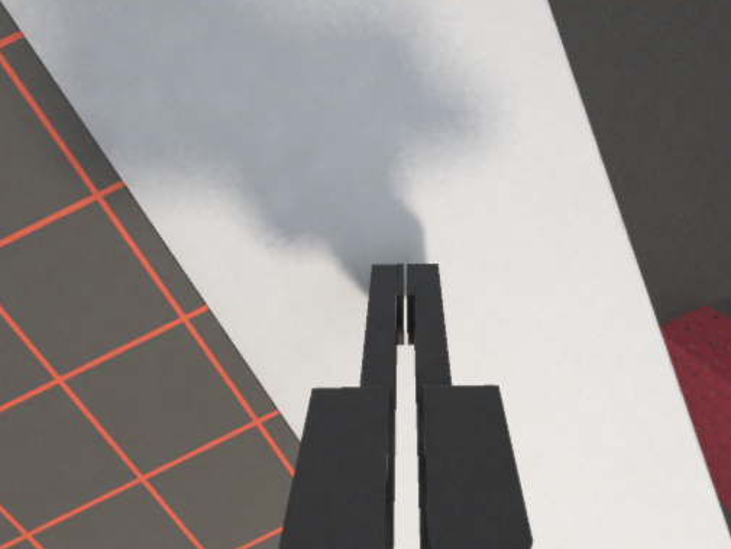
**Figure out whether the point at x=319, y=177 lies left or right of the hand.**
Pretty sure it's left.

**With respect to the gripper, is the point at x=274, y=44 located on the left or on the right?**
Left for the point at x=274, y=44.

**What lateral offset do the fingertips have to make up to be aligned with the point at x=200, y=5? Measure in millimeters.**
About 64 millimeters to the left, I think.

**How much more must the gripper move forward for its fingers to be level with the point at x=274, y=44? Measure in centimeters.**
Roughly 2.9 centimeters.

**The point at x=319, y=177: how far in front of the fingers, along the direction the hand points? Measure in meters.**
Approximately 0.017 meters.

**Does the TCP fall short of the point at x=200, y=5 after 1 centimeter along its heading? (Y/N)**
Y.

